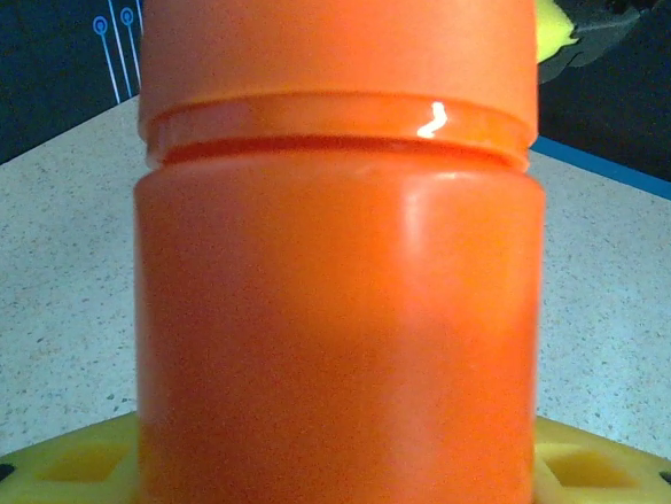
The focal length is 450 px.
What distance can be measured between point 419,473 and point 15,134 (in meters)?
0.500

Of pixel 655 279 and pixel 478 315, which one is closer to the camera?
pixel 478 315

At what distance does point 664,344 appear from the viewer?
1.227 ft

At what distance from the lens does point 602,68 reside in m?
0.536

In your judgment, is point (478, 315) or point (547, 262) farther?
point (547, 262)

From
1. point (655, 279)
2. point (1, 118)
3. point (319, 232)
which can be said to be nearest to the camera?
point (319, 232)

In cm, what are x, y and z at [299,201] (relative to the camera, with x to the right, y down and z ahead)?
(-0.4, -0.5, 4.7)

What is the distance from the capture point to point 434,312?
0.161 ft

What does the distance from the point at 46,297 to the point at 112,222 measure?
0.288 feet

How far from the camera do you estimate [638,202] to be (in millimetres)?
518

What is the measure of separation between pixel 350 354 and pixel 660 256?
1.714 ft

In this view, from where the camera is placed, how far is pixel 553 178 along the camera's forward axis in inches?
20.82

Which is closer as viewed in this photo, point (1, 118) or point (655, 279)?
point (1, 118)

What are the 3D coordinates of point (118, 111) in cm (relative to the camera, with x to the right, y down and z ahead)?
(-24.6, -15.9, 50.1)

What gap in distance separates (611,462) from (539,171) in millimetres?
529

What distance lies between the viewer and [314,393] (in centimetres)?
4.8

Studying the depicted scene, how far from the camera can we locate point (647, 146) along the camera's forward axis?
0.563 m

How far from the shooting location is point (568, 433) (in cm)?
7.2

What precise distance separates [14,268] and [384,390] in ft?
1.251

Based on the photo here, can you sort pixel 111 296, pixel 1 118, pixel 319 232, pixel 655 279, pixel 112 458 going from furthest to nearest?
pixel 655 279, pixel 1 118, pixel 111 296, pixel 112 458, pixel 319 232

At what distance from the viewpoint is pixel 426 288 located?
4.9 cm

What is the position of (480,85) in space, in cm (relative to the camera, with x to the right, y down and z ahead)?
(1.7, -1.9, 5.2)

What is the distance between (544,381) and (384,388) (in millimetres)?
331
